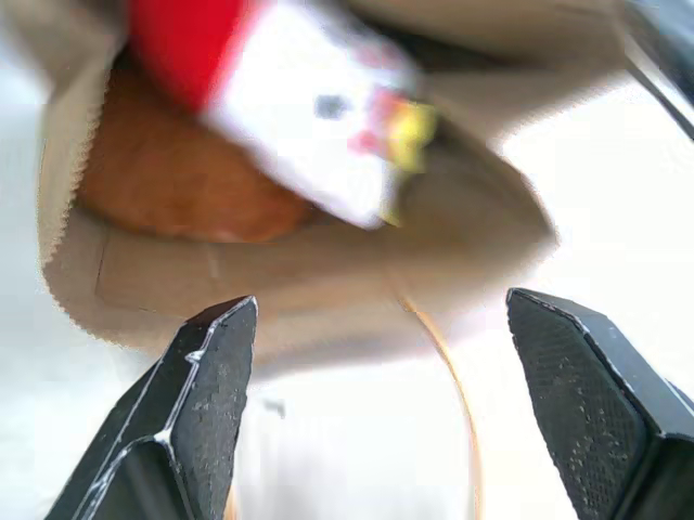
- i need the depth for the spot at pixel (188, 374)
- ~7 centimeters
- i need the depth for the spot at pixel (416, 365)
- ~17 centimeters
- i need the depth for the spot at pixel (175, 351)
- ~7 centimeters
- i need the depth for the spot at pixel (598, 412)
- ~7 centimeters
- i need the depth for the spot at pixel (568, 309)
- ~8 centimeters
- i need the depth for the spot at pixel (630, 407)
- ~6 centimeters
